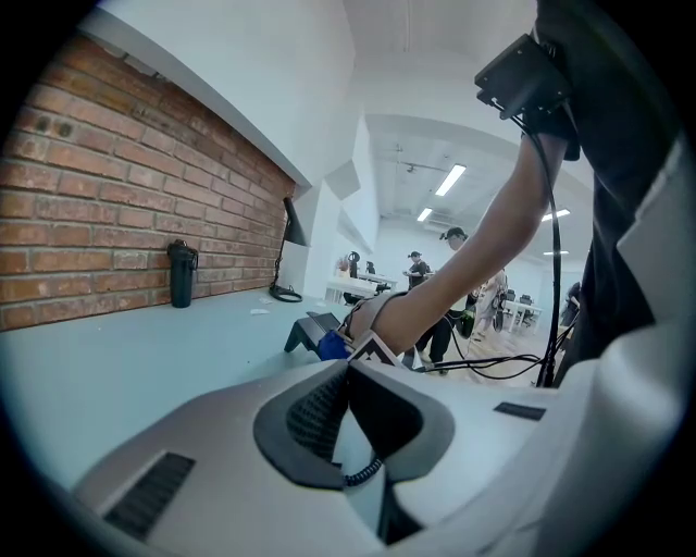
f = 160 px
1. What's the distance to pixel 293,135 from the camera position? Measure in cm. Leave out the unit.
60.6
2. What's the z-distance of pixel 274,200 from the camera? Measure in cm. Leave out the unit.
81.0
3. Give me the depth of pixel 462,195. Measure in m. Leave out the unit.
3.202
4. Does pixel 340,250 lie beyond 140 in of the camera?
nope
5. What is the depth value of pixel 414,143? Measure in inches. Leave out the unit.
83.3
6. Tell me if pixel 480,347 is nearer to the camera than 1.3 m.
nope
